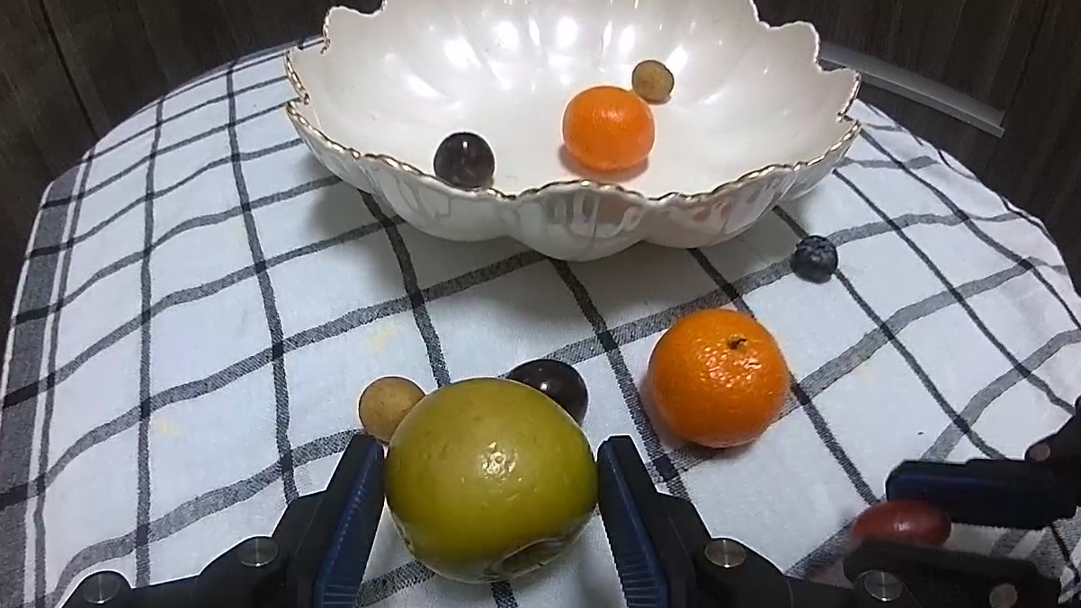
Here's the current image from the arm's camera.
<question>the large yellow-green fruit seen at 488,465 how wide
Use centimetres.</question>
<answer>4.4 centimetres, roughly.</answer>
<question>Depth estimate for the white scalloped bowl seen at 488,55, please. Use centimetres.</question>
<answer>33.8 centimetres.</answer>
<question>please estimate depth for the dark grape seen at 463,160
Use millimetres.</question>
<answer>Close to 244 millimetres.</answer>
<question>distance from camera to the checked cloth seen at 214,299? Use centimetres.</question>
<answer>Its depth is about 22.6 centimetres.</answer>
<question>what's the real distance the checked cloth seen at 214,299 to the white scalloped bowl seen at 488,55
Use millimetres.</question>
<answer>Best guess: 233 millimetres.</answer>
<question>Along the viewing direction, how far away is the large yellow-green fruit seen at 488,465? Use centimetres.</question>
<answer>It's about 10.4 centimetres away.</answer>
